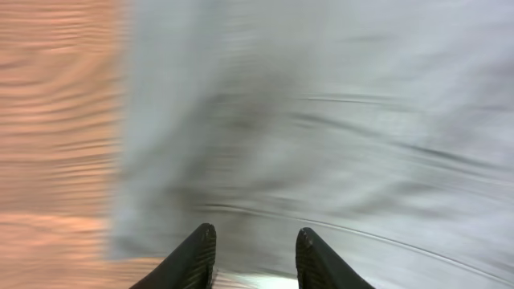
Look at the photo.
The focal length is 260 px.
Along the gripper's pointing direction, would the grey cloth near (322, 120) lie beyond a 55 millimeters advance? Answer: Yep.
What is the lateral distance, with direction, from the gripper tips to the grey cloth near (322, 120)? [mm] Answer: right 47
